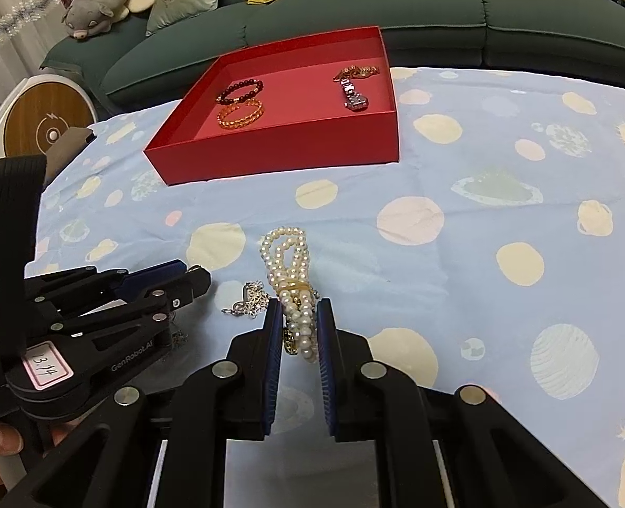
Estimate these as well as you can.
The round wooden stand at x=47, y=130 appears at a camera distance of 841 mm.
The scene depth at the point at x=526, y=36 is 566 mm.
From the lens, the point at x=291, y=236 is about 152 mm away.
The scene depth at the point at x=268, y=465 is 148 mm.
Measured from the camera, the point at x=333, y=42 is 371 mm away.
From the camera's viewpoint, the farther of the point at x=409, y=340 and the point at x=524, y=152 is the point at x=524, y=152.
